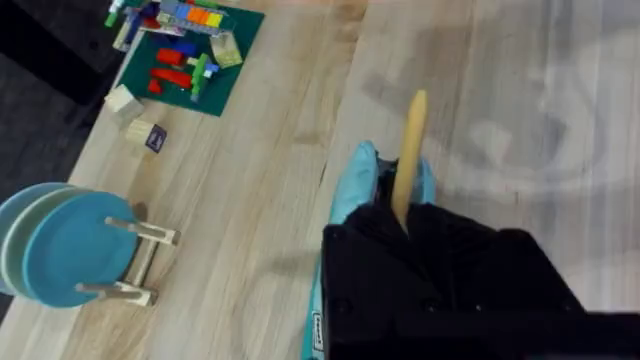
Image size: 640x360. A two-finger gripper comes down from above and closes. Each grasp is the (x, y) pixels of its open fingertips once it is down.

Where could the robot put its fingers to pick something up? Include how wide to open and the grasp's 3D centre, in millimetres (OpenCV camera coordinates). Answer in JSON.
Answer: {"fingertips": [[138, 162], [159, 115]], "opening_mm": 66, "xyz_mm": [-210, -56, 455]}

